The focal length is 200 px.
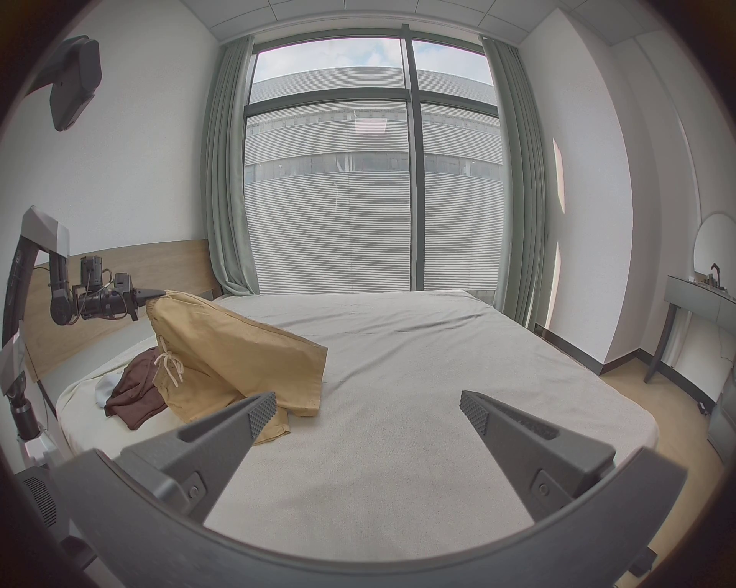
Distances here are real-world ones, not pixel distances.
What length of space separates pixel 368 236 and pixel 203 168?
146.9 cm

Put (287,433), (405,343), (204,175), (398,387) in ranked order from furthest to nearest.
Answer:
(204,175) → (405,343) → (398,387) → (287,433)

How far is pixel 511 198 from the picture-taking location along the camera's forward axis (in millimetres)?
1237

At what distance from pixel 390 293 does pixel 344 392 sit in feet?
3.376

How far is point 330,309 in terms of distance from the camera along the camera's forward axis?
1.130m

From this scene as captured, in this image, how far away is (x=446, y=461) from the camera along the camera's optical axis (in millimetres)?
286

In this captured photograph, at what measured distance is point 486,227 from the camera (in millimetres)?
1409

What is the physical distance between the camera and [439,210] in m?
1.386

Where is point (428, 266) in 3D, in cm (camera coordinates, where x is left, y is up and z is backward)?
(-46.6, 21.6, -148.0)

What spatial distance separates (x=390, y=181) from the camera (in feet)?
4.707

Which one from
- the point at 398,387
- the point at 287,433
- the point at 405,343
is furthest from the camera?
the point at 405,343

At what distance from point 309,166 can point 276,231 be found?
58.6 centimetres

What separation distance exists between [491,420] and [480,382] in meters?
0.540

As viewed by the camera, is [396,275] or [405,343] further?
[396,275]

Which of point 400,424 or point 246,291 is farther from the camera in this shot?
point 246,291

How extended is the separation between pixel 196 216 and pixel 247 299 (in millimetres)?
775

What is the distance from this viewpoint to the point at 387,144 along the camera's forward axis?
4.447 feet

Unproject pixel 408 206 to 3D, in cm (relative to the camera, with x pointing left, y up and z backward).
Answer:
(-32.0, 70.0, -148.9)

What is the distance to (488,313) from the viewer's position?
1.015 metres

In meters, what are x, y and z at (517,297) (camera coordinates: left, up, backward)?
(-1.239, -0.023, -1.406)

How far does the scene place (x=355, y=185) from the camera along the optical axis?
1.435 m

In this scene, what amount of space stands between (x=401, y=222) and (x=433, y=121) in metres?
0.897
